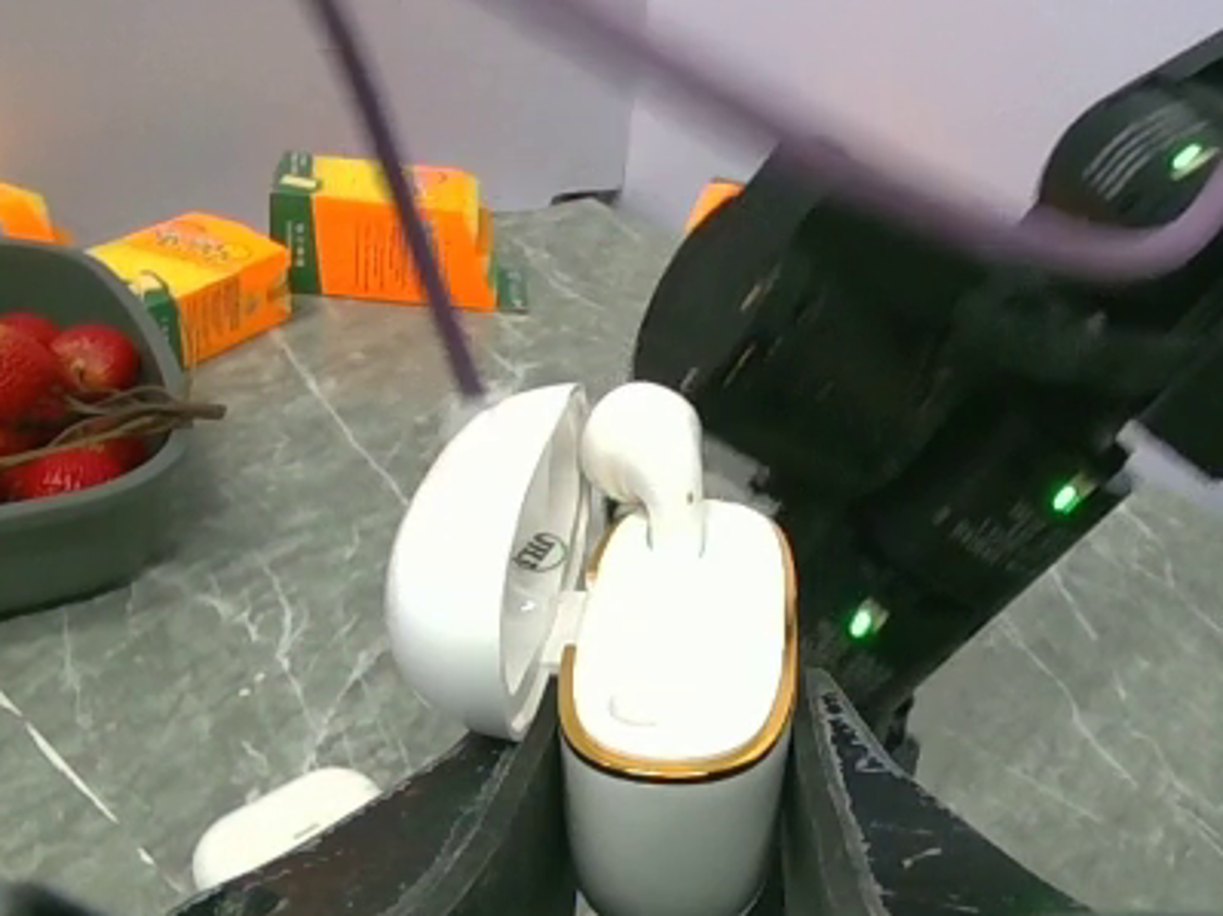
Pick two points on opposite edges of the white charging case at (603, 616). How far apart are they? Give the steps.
Physical size ≈ 4.9 cm
Endpoints: (458, 438), (774, 825)
Size in the image = √((774 - 458)² + (825 - 438)²) = 500 px
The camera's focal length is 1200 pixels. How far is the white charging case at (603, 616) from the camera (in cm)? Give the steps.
Distance = focal length × physical size / size in the image = 1200 × 4.9 / 500 = 11.8 cm
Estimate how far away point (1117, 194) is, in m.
0.265
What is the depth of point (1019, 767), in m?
0.524
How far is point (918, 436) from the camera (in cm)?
26.6
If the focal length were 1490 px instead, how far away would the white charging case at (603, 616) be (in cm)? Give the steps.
Distance = focal length × physical size / size in the image = 1490 × 4.9 / 500 = 14.6 cm
